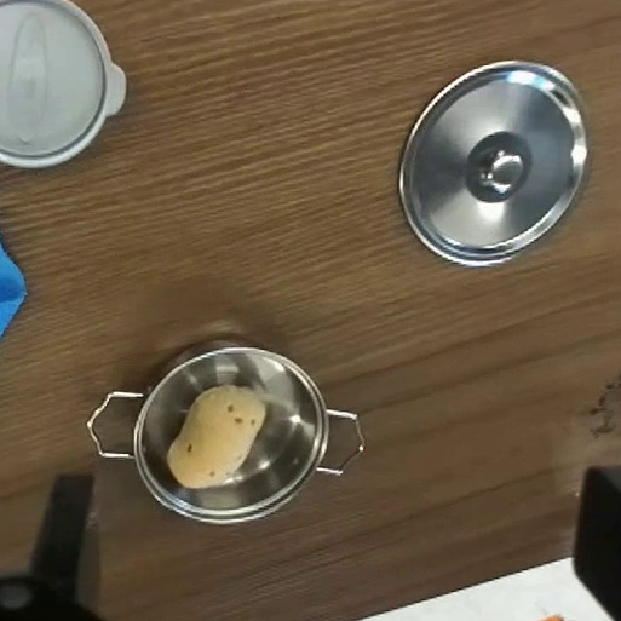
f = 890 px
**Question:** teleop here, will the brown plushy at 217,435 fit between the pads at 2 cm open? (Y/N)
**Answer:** N

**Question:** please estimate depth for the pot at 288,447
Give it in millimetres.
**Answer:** 487 mm

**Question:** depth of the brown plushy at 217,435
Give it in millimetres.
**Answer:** 461 mm

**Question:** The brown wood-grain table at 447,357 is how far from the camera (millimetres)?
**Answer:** 487 mm

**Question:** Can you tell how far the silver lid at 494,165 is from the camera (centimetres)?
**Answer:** 44.3 cm

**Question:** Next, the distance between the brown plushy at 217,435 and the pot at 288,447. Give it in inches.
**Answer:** 1.9 in

